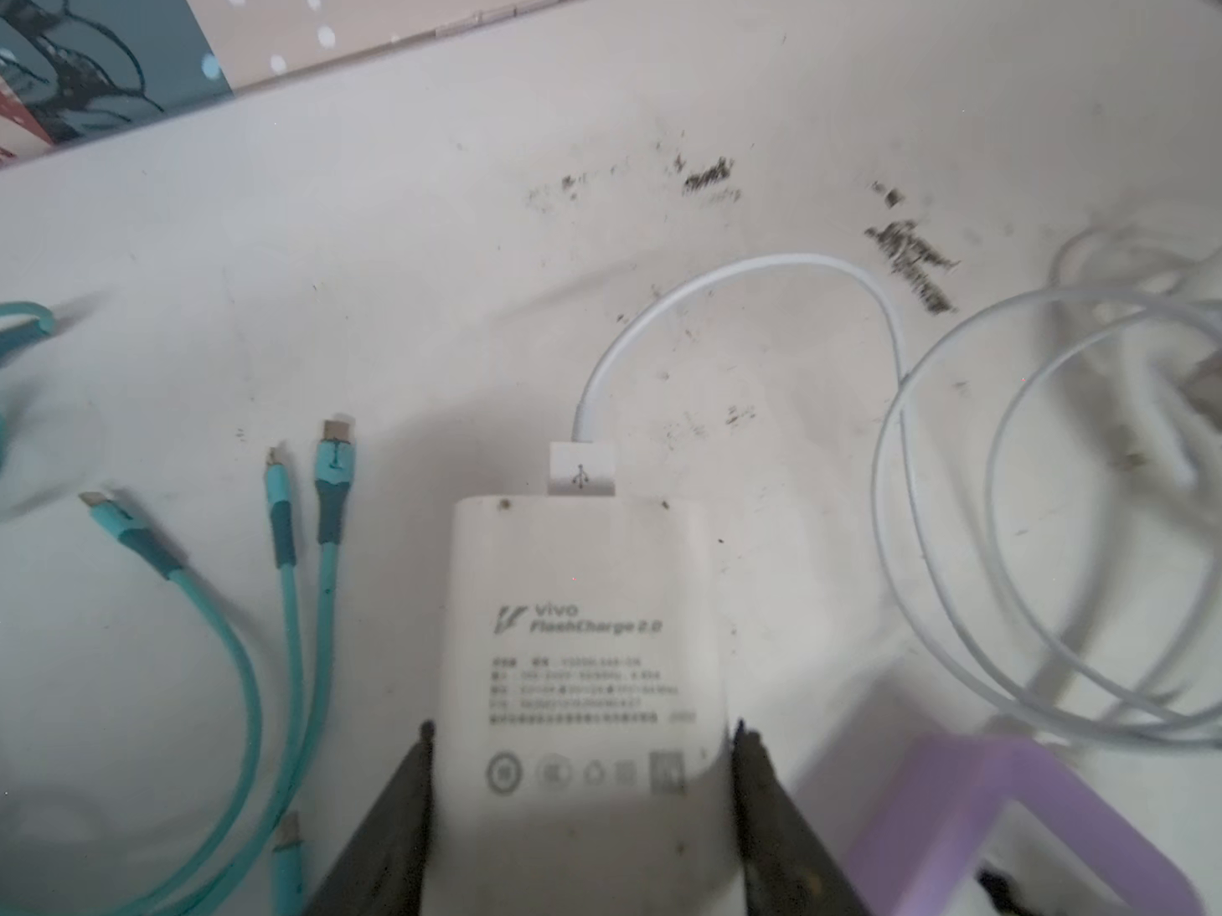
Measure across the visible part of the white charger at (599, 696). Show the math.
True size ≈ 4.3 cm
Edge pixels: (439, 703), (724, 692)
Size in the image = sqrt((724 - 439)^2 + (703 - 692)^2) = 285 px
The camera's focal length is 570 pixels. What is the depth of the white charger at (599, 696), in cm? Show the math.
Distance from the camera = focal length * true size / size in the image = 570 * 4.3 / 285 = 8.6 cm
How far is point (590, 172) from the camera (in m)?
0.252
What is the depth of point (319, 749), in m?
0.153
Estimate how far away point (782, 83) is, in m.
0.282
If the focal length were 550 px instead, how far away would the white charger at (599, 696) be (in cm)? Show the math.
Distance from the camera = focal length * true size / size in the image = 550 * 4.3 / 285 = 8.3 cm
